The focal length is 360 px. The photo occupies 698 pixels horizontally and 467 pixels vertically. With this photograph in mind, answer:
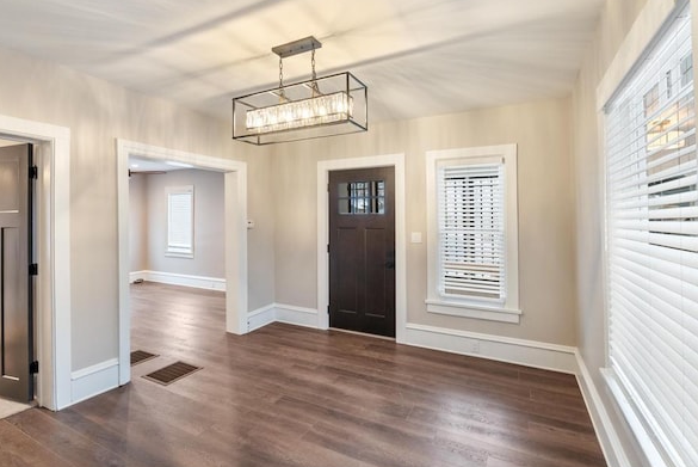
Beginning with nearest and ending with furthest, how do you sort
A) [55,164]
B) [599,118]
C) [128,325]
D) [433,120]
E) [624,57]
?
[624,57] < [599,118] < [55,164] < [128,325] < [433,120]

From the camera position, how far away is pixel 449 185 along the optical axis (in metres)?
4.06

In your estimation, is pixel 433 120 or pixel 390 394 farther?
pixel 433 120

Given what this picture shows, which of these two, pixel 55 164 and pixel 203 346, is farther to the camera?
pixel 203 346

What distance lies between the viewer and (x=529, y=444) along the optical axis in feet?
7.87

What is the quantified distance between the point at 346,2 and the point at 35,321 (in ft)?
10.8

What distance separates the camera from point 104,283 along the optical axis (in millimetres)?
3067

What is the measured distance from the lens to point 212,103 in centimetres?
365

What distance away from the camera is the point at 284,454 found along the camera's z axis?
2.26 m

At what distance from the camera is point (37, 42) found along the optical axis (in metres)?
2.38

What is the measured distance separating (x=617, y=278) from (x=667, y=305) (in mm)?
699

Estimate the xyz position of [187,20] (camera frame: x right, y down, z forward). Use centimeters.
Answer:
(-96, -126, 215)

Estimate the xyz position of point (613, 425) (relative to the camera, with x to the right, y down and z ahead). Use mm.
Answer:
(1511, 1100, 2127)

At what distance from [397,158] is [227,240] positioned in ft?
7.76

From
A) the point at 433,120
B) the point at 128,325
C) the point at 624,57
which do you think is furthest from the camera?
the point at 433,120

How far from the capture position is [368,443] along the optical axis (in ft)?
7.80

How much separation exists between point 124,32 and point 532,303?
408 centimetres

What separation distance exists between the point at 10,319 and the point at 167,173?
239 inches

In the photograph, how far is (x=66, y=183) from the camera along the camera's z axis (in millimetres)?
2763

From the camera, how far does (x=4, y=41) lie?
235 centimetres

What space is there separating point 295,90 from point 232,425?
284cm

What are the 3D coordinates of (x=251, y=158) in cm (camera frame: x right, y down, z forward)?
(-127, -97, 469)

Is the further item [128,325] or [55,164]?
[128,325]
